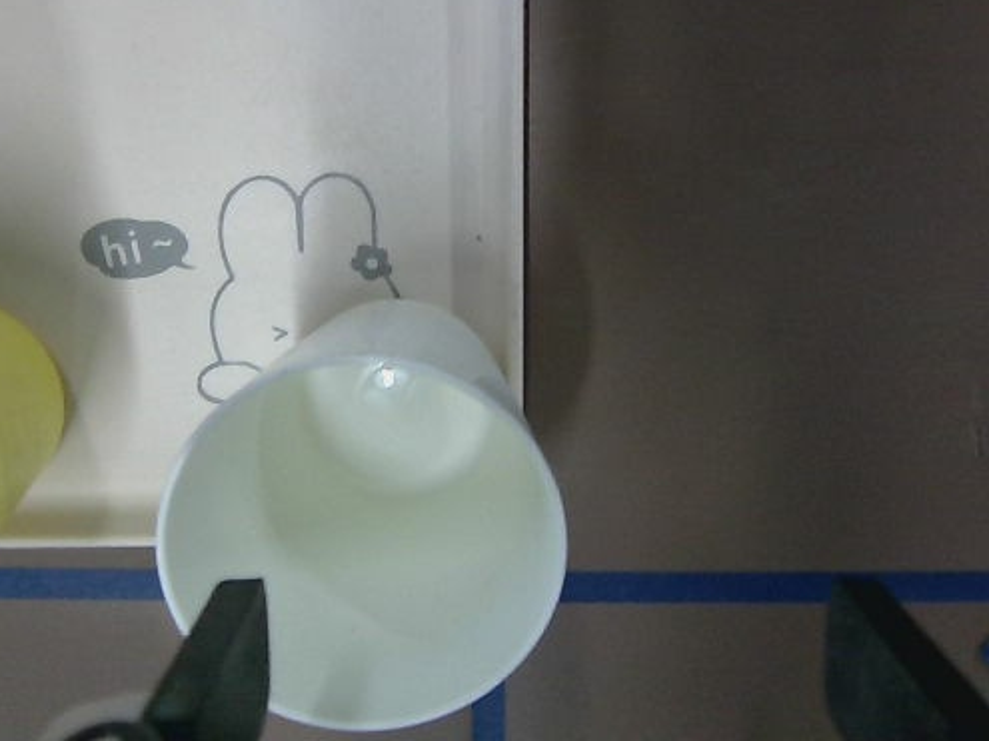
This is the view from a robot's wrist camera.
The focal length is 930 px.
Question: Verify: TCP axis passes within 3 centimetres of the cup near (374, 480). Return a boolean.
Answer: False

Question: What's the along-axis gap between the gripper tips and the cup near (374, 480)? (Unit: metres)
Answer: 0.101 metres forward.

